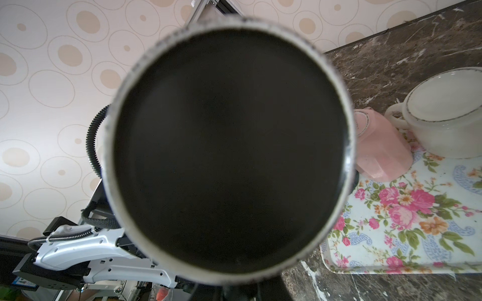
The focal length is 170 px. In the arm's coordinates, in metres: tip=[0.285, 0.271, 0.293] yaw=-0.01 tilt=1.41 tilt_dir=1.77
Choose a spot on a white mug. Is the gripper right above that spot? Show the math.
White mug: at (440, 109)
Where the gripper would land: (411, 300)
Gap right in the picture ≈ 0.152 m
Gap up in the picture ≈ 0.143 m
Picture right, in the arm's axes = (cos(yaw), sin(yaw)) = (cos(-0.01), sin(-0.01)) = (1.000, -0.010)
Picture up, in the arm's axes = (-sin(yaw), cos(yaw)) = (0.010, 1.000)
Move = gap right * picture right + gap up * picture up = 0.152 * (1.000, -0.010) + 0.143 * (0.010, 1.000) = (0.153, 0.141) m
Goal = tip + move = (0.285, 0.271) + (0.153, 0.141) = (0.438, 0.412) m
Length of the move = sqrt(0.153^2 + 0.141^2) = 0.208 m
Lined up (within 0.02 m)? 0.208 >= 0.02, so no
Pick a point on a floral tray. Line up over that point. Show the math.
Floral tray: at (409, 225)
Where the gripper would land: (411, 300)
Gap right in the picture ≈ 0.045 m
Gap up in the picture ≈ 0.072 m
Picture right, in the arm's axes = (cos(yaw), sin(yaw)) = (cos(-0.01), sin(-0.01)) = (1.000, -0.010)
Picture up, in the arm's axes = (-sin(yaw), cos(yaw)) = (0.010, 1.000)
Move = gap right * picture right + gap up * picture up = 0.045 * (1.000, -0.010) + 0.072 * (0.010, 1.000) = (0.046, 0.072) m
Goal = tip + move = (0.285, 0.271) + (0.046, 0.072) = (0.331, 0.343) m
Length of the move = sqrt(0.046^2 + 0.072^2) = 0.085 m
Lined up before moving (within 0.02 m)? 0.085 >= 0.02, so no
